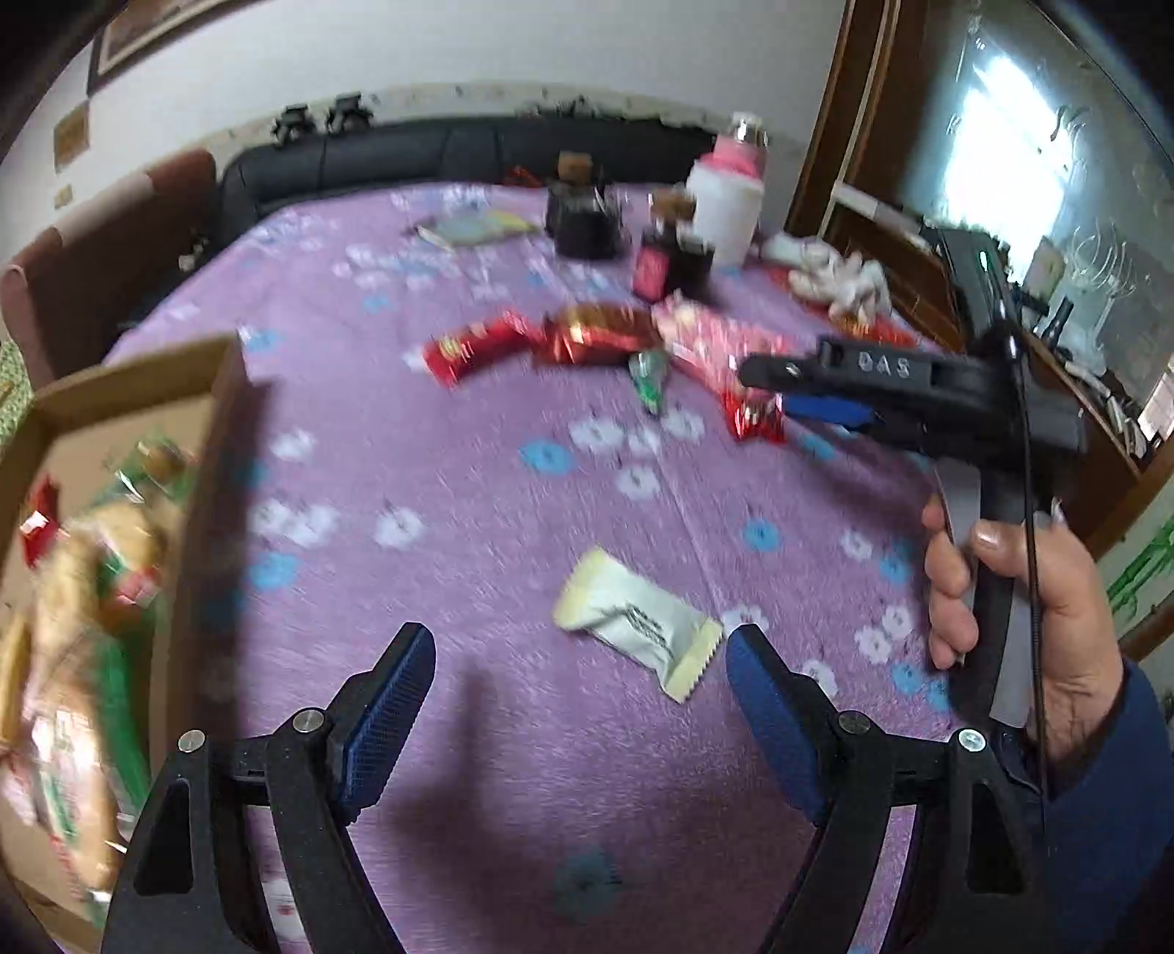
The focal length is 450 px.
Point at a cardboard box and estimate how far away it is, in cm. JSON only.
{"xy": [213, 451], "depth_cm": 15.5}
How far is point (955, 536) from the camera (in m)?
0.142
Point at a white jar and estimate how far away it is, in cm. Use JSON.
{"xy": [722, 206], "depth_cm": 36.6}
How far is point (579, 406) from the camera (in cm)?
23.3
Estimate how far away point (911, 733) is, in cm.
13.6
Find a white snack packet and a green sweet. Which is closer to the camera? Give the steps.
White snack packet: pixel (633, 621), depth ≈ 14.3 cm
Green sweet: pixel (649, 376), depth ≈ 23.9 cm
Depths: 14.3 < 23.9
Closer to the camera: white snack packet
